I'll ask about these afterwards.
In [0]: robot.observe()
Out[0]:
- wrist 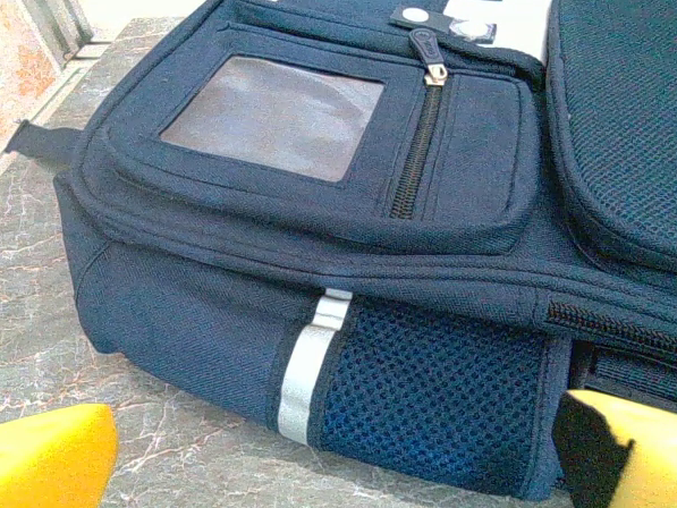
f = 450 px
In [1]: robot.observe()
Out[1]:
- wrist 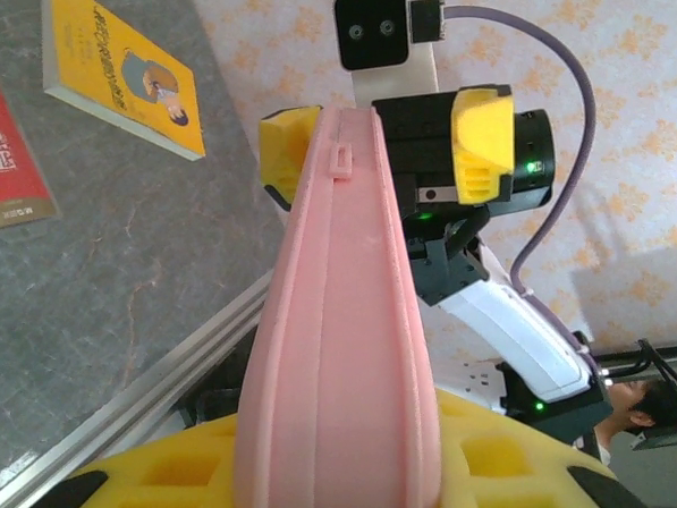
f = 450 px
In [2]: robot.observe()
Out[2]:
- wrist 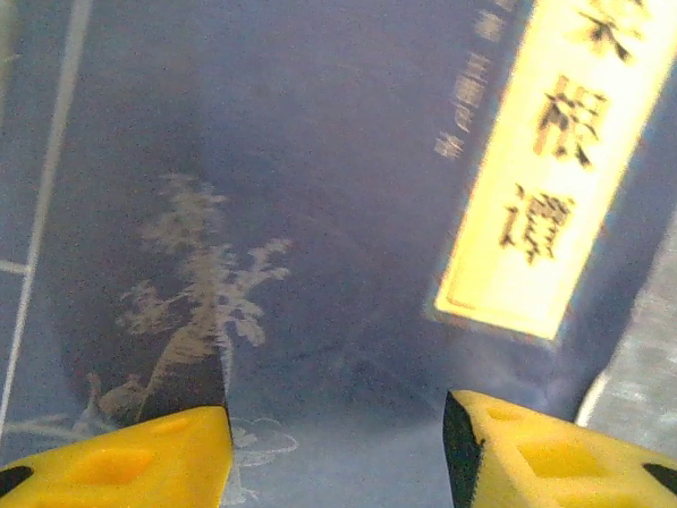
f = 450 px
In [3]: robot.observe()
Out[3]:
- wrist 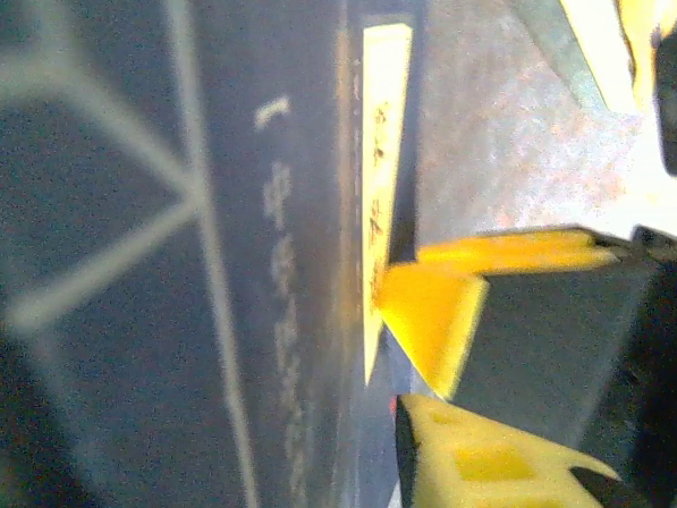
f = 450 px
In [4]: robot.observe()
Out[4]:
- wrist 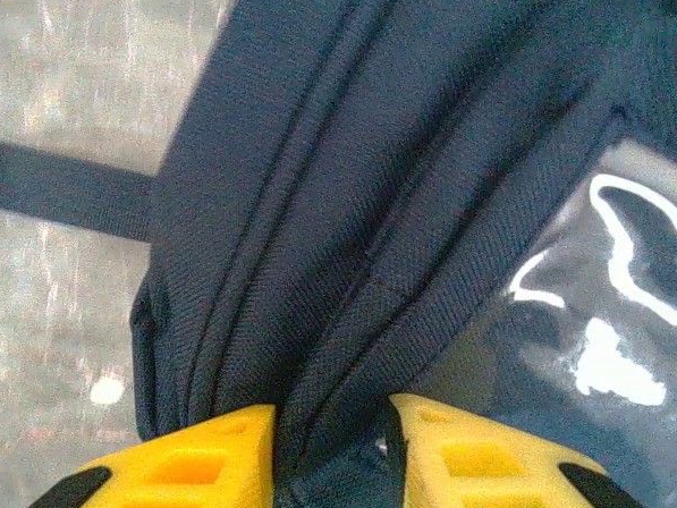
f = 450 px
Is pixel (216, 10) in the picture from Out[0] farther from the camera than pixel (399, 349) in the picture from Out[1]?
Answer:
Yep.
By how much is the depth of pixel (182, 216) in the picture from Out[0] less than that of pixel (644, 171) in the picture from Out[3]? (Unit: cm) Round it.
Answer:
36
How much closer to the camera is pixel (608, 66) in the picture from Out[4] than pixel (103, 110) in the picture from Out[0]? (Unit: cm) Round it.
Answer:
6
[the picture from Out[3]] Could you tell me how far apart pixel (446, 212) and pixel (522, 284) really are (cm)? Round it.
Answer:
9
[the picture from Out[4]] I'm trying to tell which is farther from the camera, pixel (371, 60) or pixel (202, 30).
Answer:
pixel (202, 30)
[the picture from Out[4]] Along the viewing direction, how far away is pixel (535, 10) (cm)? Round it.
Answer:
14
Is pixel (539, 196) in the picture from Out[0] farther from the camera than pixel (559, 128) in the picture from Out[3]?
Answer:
Nope.
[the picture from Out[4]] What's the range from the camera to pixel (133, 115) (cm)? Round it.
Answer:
16
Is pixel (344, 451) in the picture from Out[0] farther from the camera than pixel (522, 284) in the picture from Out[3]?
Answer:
Yep.
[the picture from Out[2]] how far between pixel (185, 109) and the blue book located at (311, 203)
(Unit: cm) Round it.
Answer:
3
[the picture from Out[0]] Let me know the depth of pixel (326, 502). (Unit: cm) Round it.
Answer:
15
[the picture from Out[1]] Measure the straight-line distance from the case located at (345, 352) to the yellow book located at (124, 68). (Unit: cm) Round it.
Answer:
56
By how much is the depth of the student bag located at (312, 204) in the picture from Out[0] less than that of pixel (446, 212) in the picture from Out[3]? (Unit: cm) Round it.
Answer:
3
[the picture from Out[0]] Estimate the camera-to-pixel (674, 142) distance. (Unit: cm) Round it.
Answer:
15
